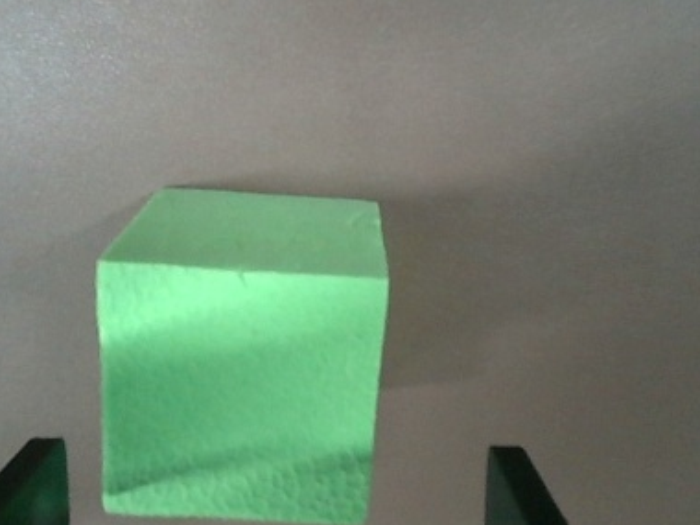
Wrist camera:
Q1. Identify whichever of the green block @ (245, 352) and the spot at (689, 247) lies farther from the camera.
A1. spot at (689, 247)

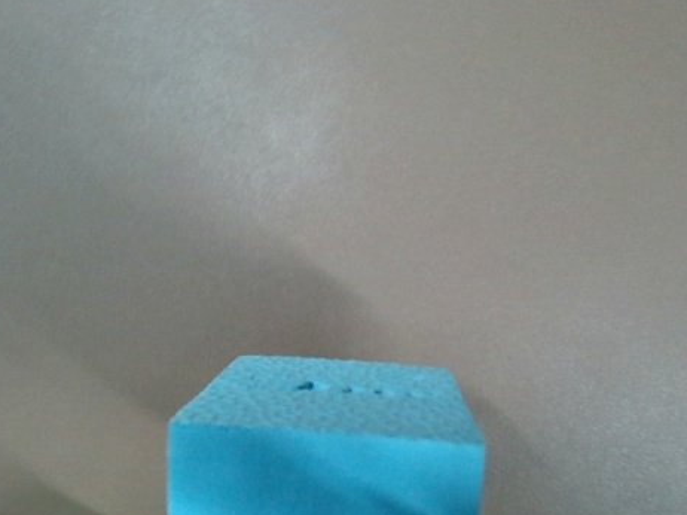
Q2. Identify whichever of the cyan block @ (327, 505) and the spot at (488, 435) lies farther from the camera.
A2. spot at (488, 435)

